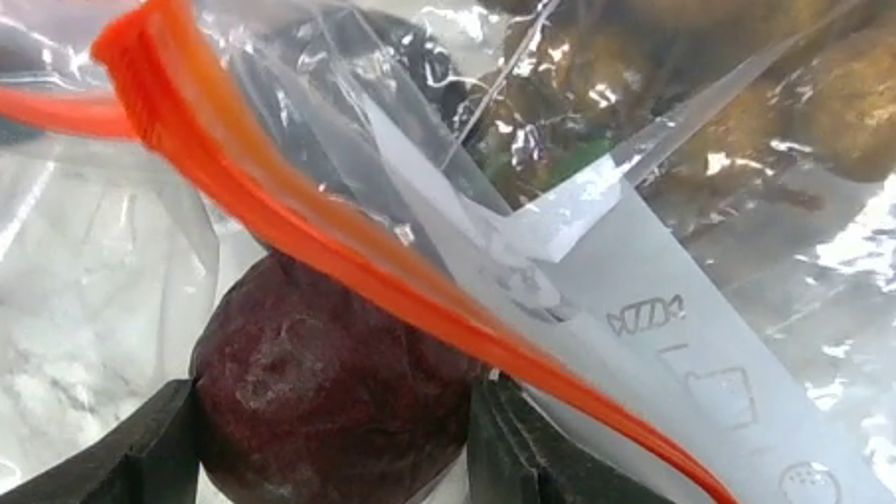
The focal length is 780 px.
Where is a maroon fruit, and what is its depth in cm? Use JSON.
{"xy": [337, 408], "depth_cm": 13.2}
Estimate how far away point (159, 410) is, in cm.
12.4
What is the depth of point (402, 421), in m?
0.135
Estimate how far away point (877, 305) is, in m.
0.204
